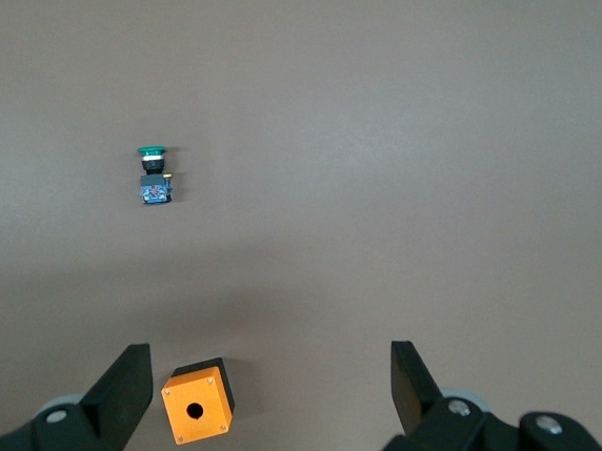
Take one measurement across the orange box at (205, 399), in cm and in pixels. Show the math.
True span ≈ 8.7 cm
Edge pixels: (167, 410), (231, 392)
Apparent span = √((231 − 167)² + (410 − 392)²) = 66 px
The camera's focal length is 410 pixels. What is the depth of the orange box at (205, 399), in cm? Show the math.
Distance from the camera = focal length × true span ÷ apparent span = 410 × 8.7 ÷ 66 = 54.0 cm
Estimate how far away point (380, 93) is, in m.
0.582
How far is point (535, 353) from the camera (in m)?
0.600
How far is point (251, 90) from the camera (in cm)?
58.1
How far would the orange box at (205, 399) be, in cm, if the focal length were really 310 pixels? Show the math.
Distance from the camera = focal length × true span ÷ apparent span = 310 × 8.7 ÷ 66 = 40.9 cm
